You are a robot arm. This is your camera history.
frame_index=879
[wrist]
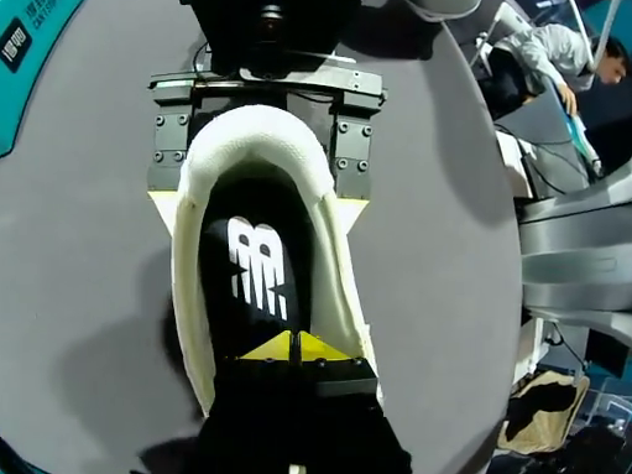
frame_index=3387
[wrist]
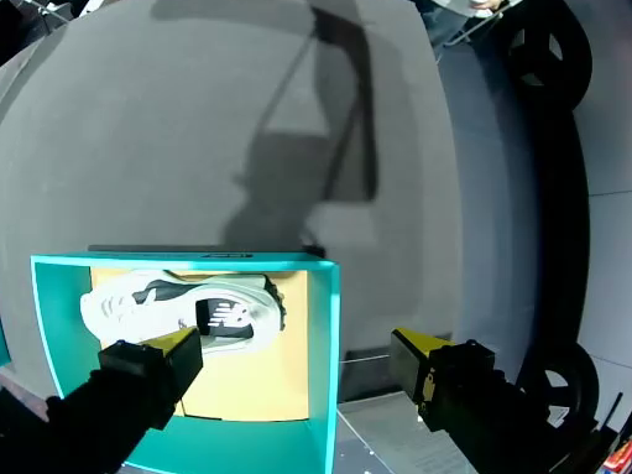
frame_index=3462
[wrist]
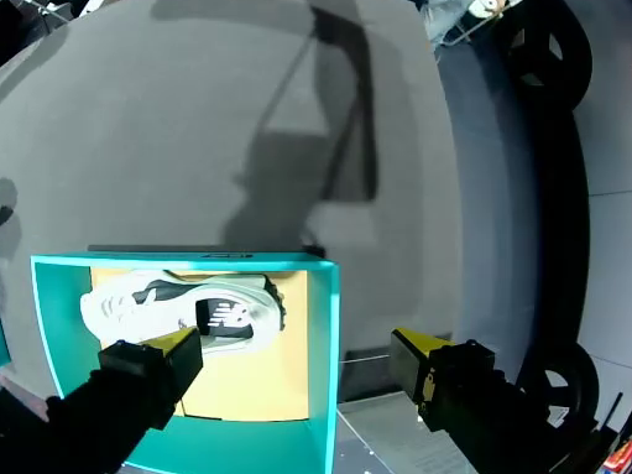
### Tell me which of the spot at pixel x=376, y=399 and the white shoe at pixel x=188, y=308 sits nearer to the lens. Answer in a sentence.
Comparing how far the spot at pixel x=376, y=399 and the white shoe at pixel x=188, y=308 are from the camera, the nearer is the white shoe at pixel x=188, y=308.

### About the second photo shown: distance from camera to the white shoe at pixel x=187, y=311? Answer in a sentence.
From where the picture was taken, the white shoe at pixel x=187, y=311 is about 24.6 cm away.

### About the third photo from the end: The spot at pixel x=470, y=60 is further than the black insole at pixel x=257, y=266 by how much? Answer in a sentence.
The front-to-back separation from the black insole at pixel x=257, y=266 back to the spot at pixel x=470, y=60 is 93.6 cm.

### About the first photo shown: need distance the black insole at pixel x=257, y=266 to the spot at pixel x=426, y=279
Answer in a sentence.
Measured in 3D, the distance from the black insole at pixel x=257, y=266 to the spot at pixel x=426, y=279 is 16.2 cm.

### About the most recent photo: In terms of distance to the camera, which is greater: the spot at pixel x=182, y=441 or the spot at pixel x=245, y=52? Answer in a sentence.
Looking at the spot at pixel x=182, y=441 and the spot at pixel x=245, y=52, the one further back is the spot at pixel x=245, y=52.

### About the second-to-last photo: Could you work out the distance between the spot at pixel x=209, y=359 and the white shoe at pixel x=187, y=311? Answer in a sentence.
A string stretched from the spot at pixel x=209, y=359 to the white shoe at pixel x=187, y=311 would measure 14.2 cm.

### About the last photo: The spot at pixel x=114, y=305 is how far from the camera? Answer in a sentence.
Seen from the camera, the spot at pixel x=114, y=305 lies at a depth of 25.0 cm.

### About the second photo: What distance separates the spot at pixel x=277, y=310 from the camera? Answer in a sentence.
Relative to the camera, the spot at pixel x=277, y=310 sits at a depth of 27.8 cm.

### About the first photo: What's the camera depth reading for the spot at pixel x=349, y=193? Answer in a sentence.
From where the picture was taken, the spot at pixel x=349, y=193 is about 13.9 cm away.

